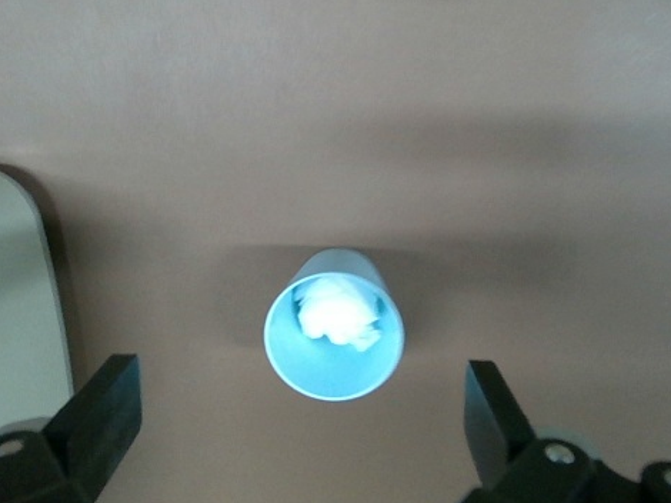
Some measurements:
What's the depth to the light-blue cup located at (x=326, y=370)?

Depth: 0.339 meters.

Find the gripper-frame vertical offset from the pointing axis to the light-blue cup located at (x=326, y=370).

Move the gripper 0.069 meters down.

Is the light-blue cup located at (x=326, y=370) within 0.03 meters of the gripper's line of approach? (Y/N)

N.

